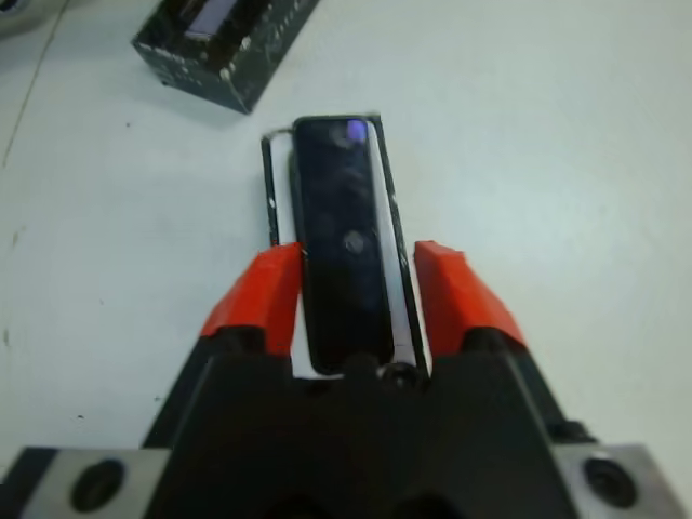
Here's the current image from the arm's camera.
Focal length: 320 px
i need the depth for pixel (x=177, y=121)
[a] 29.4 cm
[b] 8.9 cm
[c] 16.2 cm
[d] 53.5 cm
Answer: [c] 16.2 cm
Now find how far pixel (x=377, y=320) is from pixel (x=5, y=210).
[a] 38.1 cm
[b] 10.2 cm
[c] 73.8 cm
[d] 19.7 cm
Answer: [d] 19.7 cm
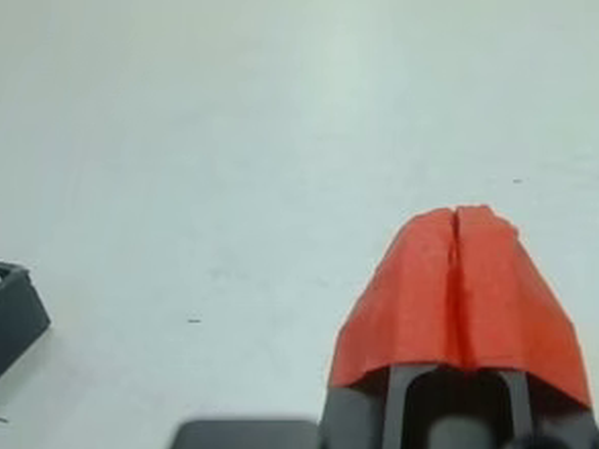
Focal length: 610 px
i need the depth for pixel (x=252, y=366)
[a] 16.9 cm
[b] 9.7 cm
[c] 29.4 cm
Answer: [a] 16.9 cm
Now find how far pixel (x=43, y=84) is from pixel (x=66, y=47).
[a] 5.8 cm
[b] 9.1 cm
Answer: [a] 5.8 cm
